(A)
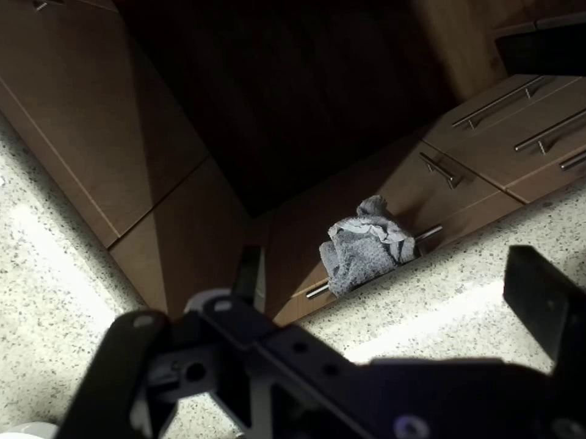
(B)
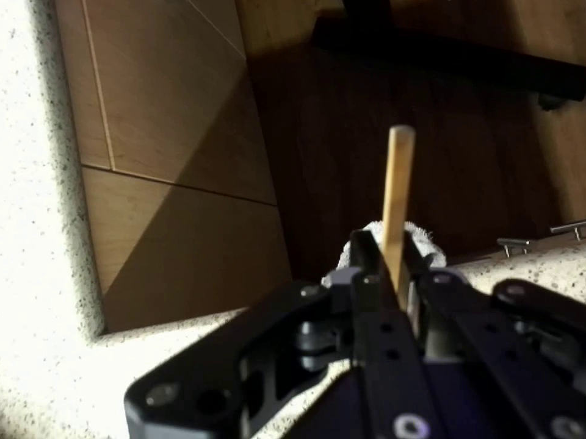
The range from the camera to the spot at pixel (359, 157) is 1194 millimetres.
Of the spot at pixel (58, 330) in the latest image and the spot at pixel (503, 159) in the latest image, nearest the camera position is the spot at pixel (58, 330) in the latest image.
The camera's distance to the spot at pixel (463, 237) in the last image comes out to 1111 millimetres.
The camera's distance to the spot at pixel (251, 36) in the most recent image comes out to 1273 millimetres.
